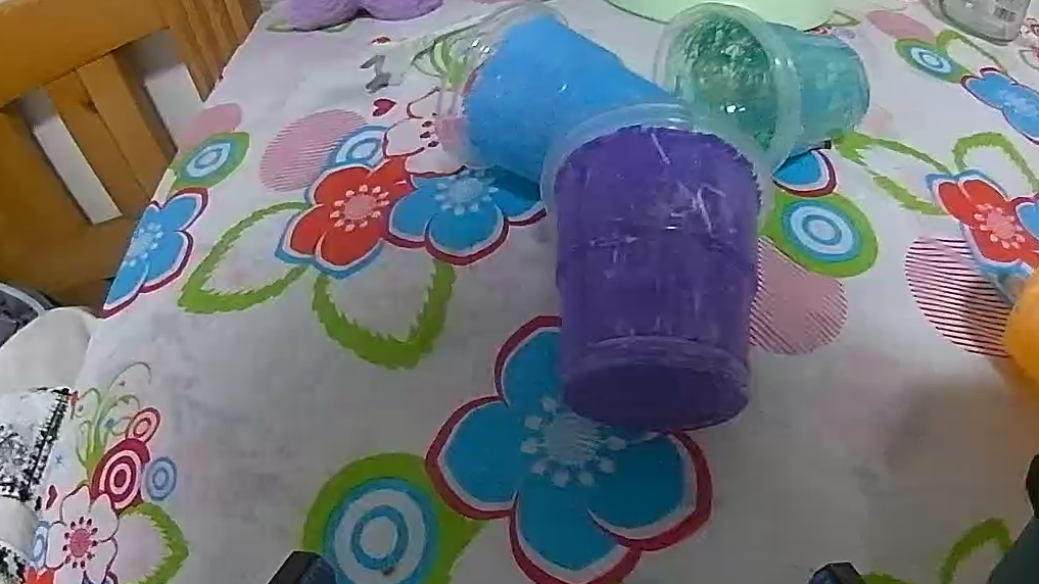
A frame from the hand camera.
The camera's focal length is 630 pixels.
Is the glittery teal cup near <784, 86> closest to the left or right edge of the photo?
right

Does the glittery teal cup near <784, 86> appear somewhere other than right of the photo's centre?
no

